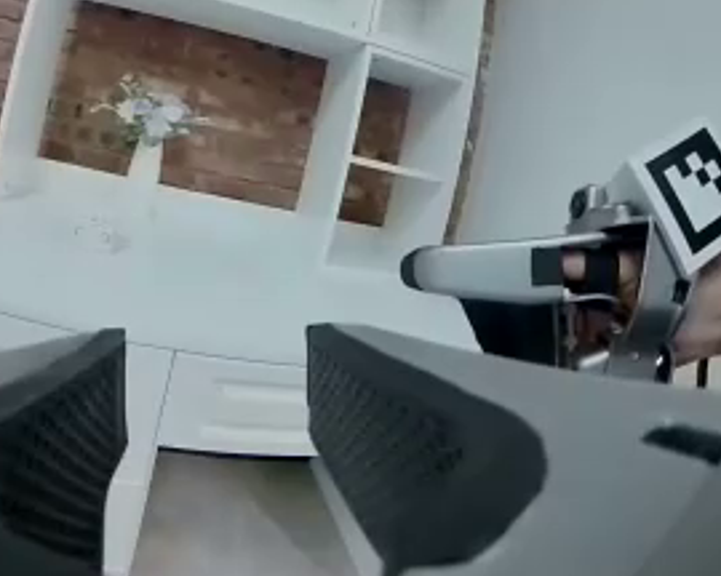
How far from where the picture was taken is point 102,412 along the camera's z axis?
102 mm

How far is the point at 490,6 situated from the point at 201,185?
1168 mm

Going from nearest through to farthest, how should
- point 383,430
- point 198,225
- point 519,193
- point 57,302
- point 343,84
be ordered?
point 383,430
point 57,302
point 343,84
point 198,225
point 519,193

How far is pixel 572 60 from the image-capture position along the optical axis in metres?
1.026

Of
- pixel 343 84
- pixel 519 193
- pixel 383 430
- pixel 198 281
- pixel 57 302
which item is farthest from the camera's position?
pixel 519 193

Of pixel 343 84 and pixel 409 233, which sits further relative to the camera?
pixel 409 233

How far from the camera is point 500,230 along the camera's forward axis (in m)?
1.294

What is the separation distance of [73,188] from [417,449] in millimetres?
1021

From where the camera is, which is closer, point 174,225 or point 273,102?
point 174,225

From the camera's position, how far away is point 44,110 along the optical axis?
68.5 centimetres

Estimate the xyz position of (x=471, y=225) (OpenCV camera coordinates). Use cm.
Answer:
(37.2, -19.4, 140.3)

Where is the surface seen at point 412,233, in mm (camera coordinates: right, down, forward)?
(135, -136, 1080)

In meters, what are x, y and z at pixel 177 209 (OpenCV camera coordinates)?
(-0.450, -0.179, 0.933)

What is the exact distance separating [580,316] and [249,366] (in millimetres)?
375

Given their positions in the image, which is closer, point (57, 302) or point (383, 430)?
point (383, 430)

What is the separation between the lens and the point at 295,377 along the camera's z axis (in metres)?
0.535

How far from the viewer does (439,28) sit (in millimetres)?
973

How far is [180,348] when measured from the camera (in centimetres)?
46.0

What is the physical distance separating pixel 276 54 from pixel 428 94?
435 mm

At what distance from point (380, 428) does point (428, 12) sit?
1.214 m

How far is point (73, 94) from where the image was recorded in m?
0.765

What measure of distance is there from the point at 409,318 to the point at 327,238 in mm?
255

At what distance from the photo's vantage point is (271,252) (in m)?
0.939
